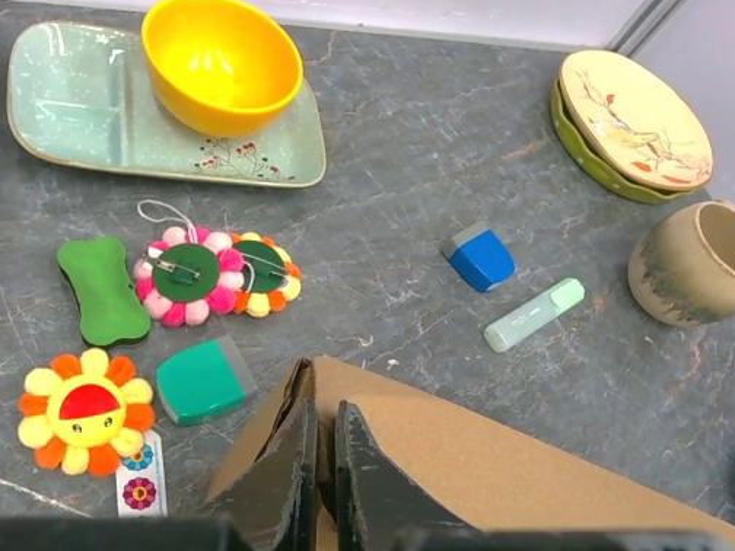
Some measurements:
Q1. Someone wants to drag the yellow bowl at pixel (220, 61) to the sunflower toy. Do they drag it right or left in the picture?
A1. left

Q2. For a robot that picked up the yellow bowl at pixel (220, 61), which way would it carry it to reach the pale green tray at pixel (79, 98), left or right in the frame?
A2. left

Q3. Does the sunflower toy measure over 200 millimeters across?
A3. nope

